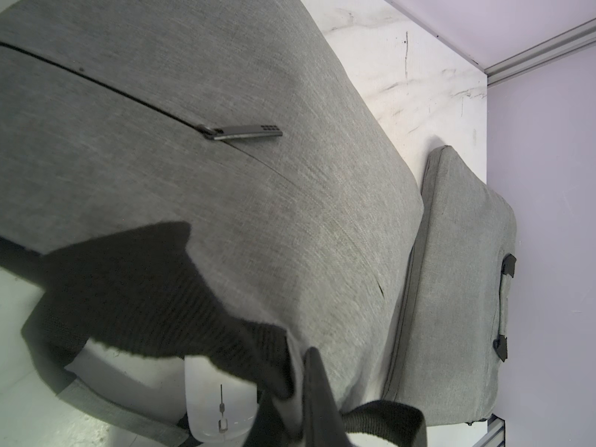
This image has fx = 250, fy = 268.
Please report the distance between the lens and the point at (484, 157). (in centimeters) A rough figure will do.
Estimated at 53 cm.
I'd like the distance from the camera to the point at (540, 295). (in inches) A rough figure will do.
It's 19 in away.
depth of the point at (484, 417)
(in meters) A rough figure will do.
Looks like 0.45 m.
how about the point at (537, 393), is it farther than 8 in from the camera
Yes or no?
yes
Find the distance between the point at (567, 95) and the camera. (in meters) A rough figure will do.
Roughly 0.47 m from the viewpoint.
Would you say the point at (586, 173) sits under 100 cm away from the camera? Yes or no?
yes
